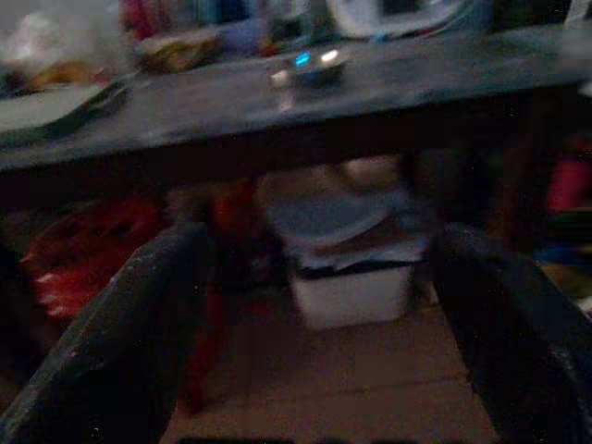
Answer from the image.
Operator: Which is further off, the point at (204, 33) or the point at (508, 395)? Answer in a sentence.
Robot: Given the point at (204, 33) and the point at (508, 395), the farther one from the lens is the point at (204, 33).
Operator: Along the viewing direction, how far away is the point at (61, 43) (cm)? A rough figure will do. Answer in a sentence.
Robot: Along the camera's viewing axis, the point at (61, 43) is 67 centimetres out.
Operator: For this image, determine the depth of the point at (256, 139). Measure in cm. A rough figure will do. Answer in a sentence.
Robot: In camera coordinates, the point at (256, 139) has a depth of 44 centimetres.
Operator: The point at (512, 335) from the point at (369, 256), distance (cm)? A rough figure will do. Reply in plain English.
Robot: Straight-line distance, the point at (512, 335) to the point at (369, 256): 81 centimetres.
